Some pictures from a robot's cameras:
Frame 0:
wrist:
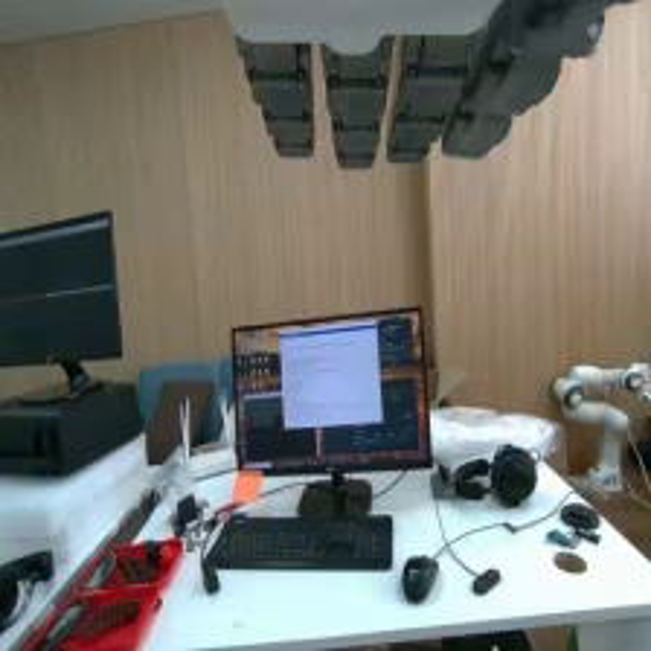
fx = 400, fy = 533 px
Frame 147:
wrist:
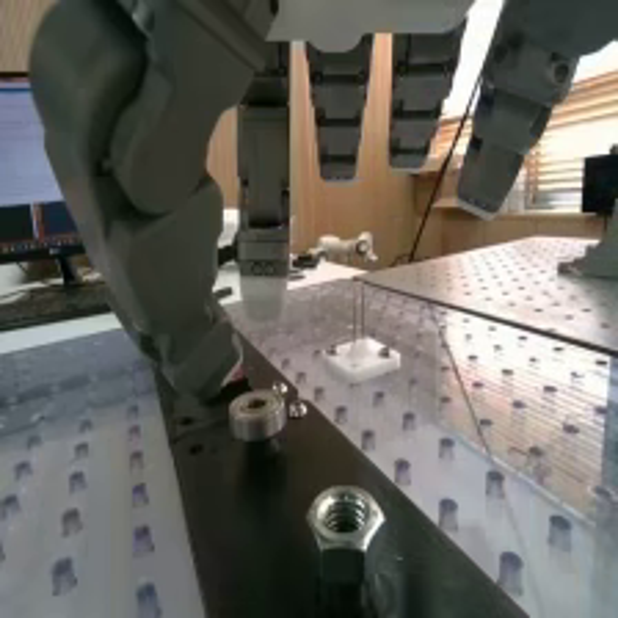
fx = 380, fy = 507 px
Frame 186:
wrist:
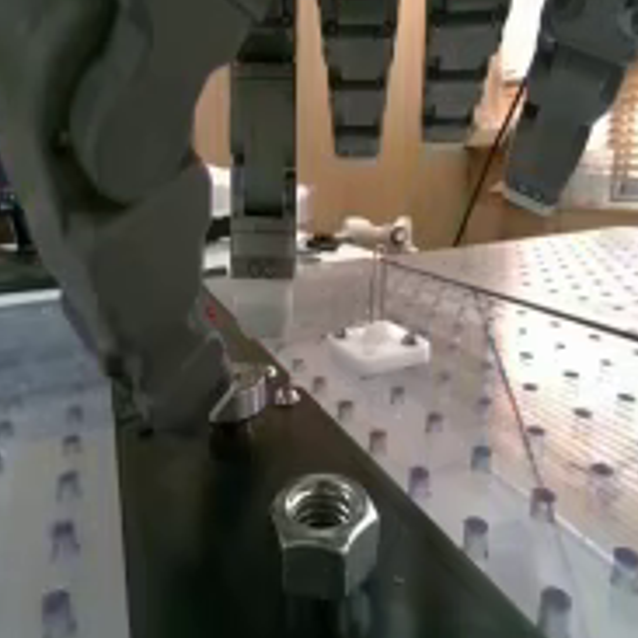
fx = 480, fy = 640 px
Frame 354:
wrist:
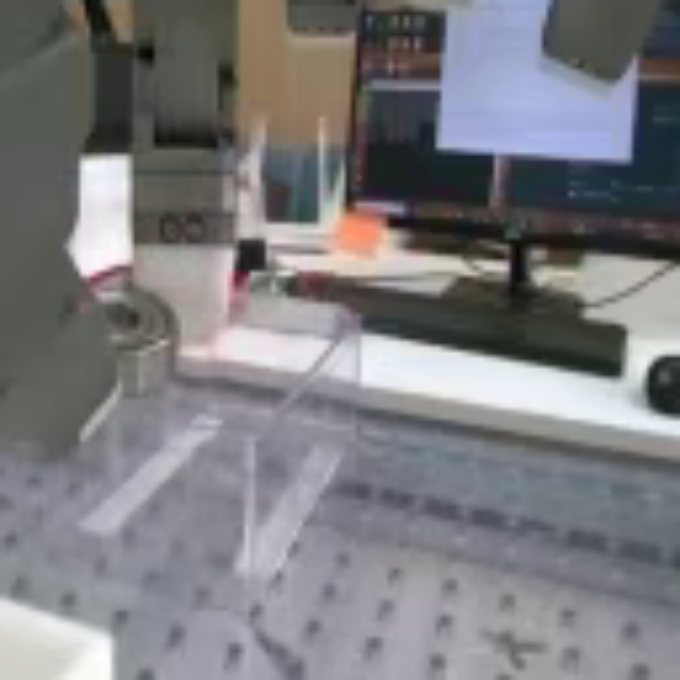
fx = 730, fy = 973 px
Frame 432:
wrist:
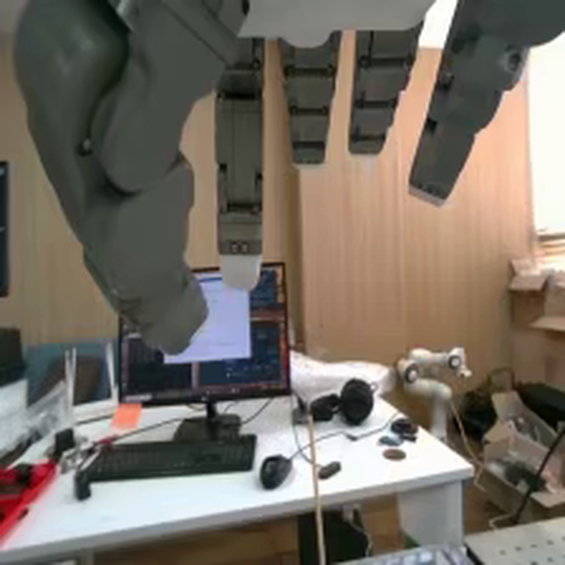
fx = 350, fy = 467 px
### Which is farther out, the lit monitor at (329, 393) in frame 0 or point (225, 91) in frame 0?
Point (225, 91) in frame 0

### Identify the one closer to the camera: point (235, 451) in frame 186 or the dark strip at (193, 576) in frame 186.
The dark strip at (193, 576) in frame 186

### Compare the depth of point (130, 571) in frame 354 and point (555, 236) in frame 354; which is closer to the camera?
Point (130, 571) in frame 354

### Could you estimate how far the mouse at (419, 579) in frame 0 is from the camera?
Roughly 77.7 centimetres

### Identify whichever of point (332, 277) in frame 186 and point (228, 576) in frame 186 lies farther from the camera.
Point (332, 277) in frame 186

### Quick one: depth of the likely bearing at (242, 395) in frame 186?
Roughly 14.0 centimetres

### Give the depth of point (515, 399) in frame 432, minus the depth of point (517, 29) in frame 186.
-89.5 centimetres

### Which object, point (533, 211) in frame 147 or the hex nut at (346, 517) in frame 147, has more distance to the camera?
Point (533, 211) in frame 147

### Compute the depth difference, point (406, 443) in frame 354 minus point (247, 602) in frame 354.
Roughly 17.1 centimetres

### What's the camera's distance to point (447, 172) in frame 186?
Roughly 322.6 centimetres

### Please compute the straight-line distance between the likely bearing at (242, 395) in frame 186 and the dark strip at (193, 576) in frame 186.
Roughly 4.6 centimetres

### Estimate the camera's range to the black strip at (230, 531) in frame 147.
Roughly 12.2 centimetres

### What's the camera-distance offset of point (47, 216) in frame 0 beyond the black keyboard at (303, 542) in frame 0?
Roughly 180.6 centimetres

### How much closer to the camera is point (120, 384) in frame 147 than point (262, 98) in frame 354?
259.9 centimetres

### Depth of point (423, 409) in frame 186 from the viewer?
Roughly 18.3 centimetres

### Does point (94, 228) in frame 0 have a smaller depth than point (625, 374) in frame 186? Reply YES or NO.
NO

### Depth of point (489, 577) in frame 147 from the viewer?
Roughly 10.0 centimetres

